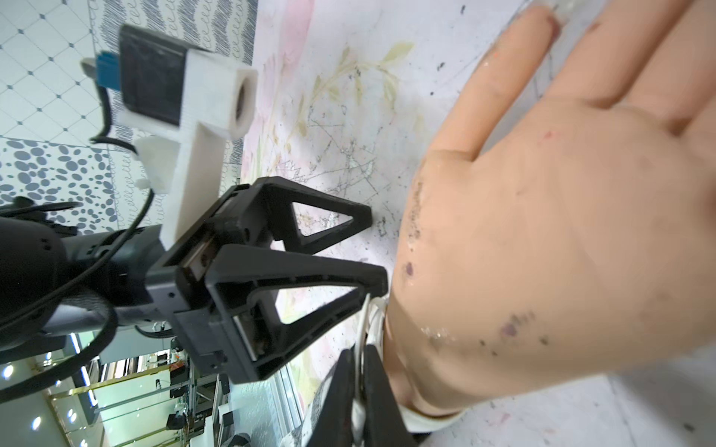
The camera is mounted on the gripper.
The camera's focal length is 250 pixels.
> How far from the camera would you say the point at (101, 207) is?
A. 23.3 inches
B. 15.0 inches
A
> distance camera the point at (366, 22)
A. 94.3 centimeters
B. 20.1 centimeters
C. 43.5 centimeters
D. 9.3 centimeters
B
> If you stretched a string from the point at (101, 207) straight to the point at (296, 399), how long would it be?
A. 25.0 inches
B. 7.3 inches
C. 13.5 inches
A
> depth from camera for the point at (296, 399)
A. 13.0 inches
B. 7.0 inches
A
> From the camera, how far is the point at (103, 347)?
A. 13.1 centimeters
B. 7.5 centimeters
A
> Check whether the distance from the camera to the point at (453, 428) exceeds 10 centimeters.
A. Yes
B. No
A
